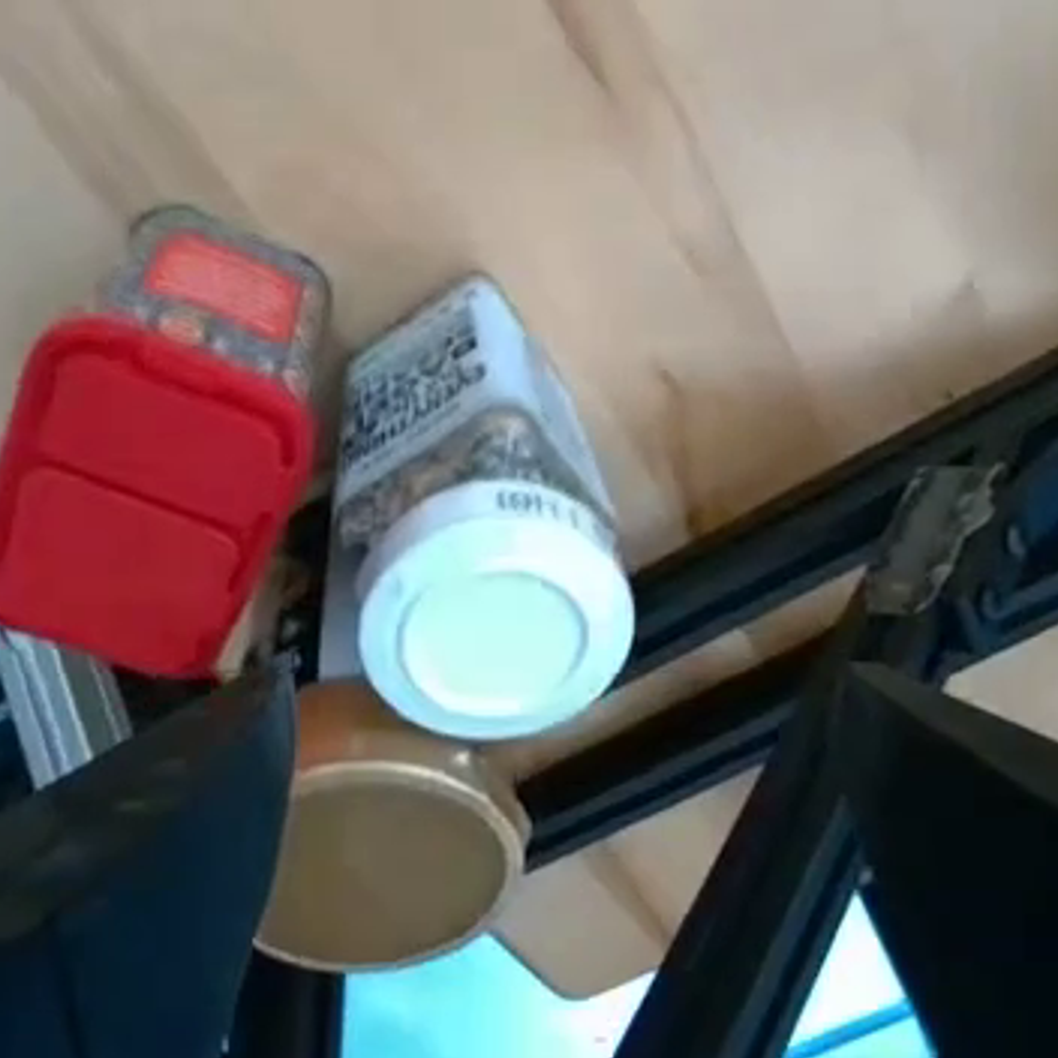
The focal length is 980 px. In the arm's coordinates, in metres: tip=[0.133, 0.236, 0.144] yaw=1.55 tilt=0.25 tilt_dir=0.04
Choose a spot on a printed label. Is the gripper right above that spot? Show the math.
Printed label: pixel (419, 383)
Where the gripper would land: (530, 246)
Gap right in the picture ≈ -0.026 m
Gap up in the picture ≈ -0.013 m
Picture right, in the arm's axes = (cos(yaw), sin(yaw)) = (cos(1.55), sin(1.55)) = (0.021, 1.000)
Picture up, in the arm's axes = (-sin(yaw), cos(yaw)) = (-1.000, 0.021)
Move = gap right × picture right + gap up × picture up = -0.026 × (0.021, 1.000) + (-0.013) × (-1.000, 0.021) = (0.012, -0.026) m
New position = tip + move = (0.133, 0.236) + (0.012, -0.026) = (0.145, 0.210) m
Length of the move = √(0.012² + (-0.026)²) = 0.029 m
Lined up (within 0.02 m)? 0.029 ≥ 0.02, so no
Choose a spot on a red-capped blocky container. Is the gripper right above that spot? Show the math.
Red-capped blocky container: pixel (145, 479)
Where the gripper would land: (530, 246)
Gap right in the picture ≈ -0.074 m
Gap up in the picture ≈ -0.015 m
Picture right, in the arm's axes = (cos(yaw), sin(yaw)) = (cos(1.55), sin(1.55)) = (0.021, 1.000)
Picture up, in the arm's axes = (-sin(yaw), cos(yaw)) = (-1.000, 0.021)
Move = gap right × picture right + gap up × picture up = -0.074 × (0.021, 1.000) + (-0.015) × (-1.000, 0.021) = (0.013, -0.074) m
New position = tip + move = (0.133, 0.236) + (0.013, -0.074) = (0.146, 0.162) m
Length of the move = √(0.013² + (-0.074)²) = 0.075 m
Lined up (within 0.02 m)? 0.075 ≥ 0.02, so no
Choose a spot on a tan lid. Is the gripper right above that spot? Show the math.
Tan lid: pixel (395, 849)
Where the gripper would land: (530, 246)
Gap right in the picture ≈ -0.030 m
Gap up in the picture ≈ -0.083 m
Picture right, in the arm's axes = (cos(yaw), sin(yaw)) = (cos(1.55), sin(1.55)) = (0.021, 1.000)
Picture up, in the arm's axes = (-sin(yaw), cos(yaw)) = (-1.000, 0.021)
Move = gap right × picture right + gap up × picture up = -0.030 × (0.021, 1.000) + (-0.083) × (-1.000, 0.021) = (0.082, -0.032) m
New position = tip + move = (0.133, 0.236) + (0.082, -0.032) = (0.215, 0.204) m
Length of the move = √(0.082² + (-0.032)²) = 0.088 m
Lined up (within 0.02 m)? 0.088 ≥ 0.02, so no
